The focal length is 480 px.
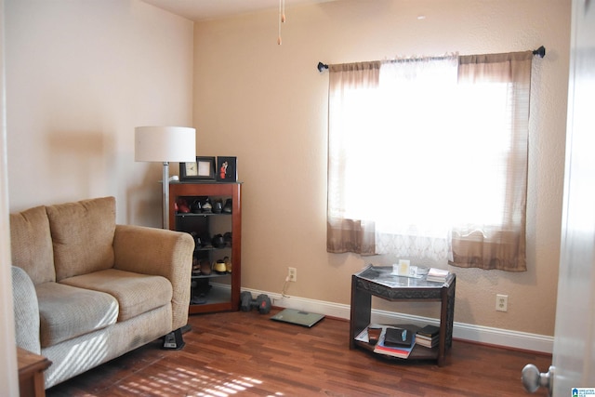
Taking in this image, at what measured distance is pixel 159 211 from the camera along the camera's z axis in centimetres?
419

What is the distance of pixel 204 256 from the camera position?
431 cm

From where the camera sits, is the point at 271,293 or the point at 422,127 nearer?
the point at 422,127

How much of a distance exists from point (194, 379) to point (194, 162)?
1.71 meters

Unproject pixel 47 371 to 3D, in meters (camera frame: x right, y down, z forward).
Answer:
(-1.25, 0.86, 2.38)

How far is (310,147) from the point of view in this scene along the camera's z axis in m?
3.91

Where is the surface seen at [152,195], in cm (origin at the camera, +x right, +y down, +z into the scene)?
(-125, -2, 412)

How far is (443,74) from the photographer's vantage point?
3340 millimetres

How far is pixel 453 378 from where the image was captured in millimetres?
2873

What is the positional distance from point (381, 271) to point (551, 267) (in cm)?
112

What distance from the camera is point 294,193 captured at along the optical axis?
4.02 metres

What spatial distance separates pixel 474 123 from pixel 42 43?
9.66 feet

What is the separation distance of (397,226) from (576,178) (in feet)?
9.41

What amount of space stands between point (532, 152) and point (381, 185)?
1036 millimetres

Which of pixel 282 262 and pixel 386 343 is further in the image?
pixel 282 262

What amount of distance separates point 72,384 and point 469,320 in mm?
2613

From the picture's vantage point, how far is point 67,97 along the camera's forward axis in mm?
3348

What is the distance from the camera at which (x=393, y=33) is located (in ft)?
11.6

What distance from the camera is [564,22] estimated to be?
3031 millimetres

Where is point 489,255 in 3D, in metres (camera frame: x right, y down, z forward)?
(1.32, 0.39, 3.28)

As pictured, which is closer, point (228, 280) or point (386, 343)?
point (386, 343)
